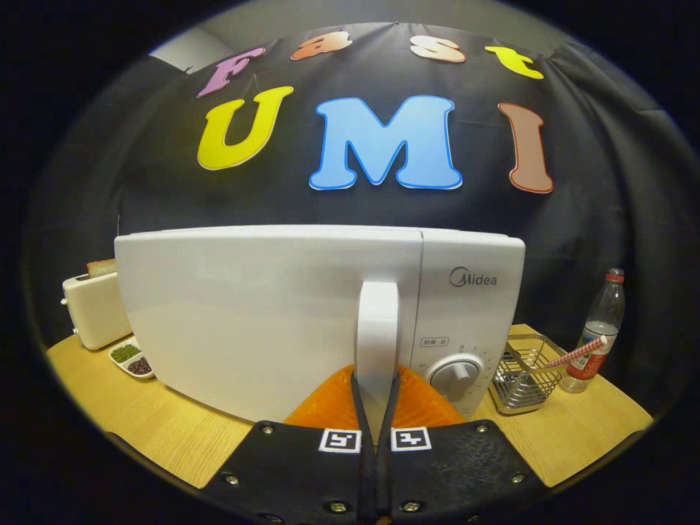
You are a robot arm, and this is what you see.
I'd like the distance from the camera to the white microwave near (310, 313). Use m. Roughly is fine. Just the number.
0.14
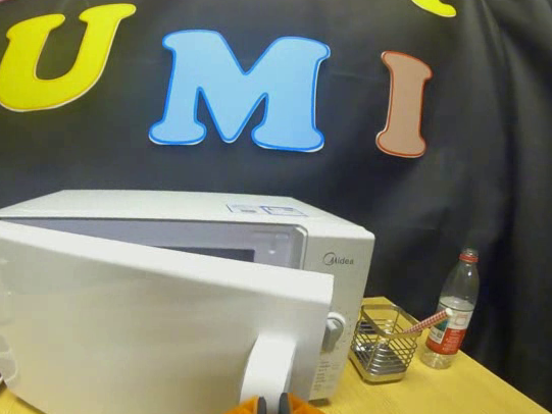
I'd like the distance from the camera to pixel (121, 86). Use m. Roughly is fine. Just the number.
0.58
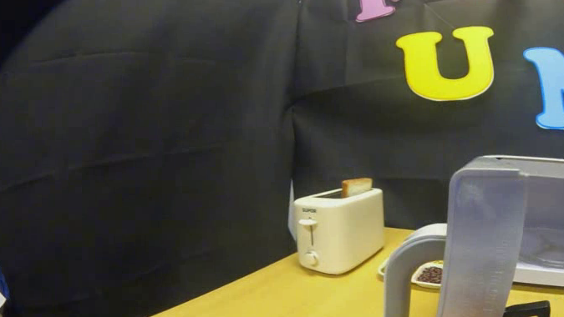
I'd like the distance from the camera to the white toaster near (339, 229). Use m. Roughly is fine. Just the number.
0.45
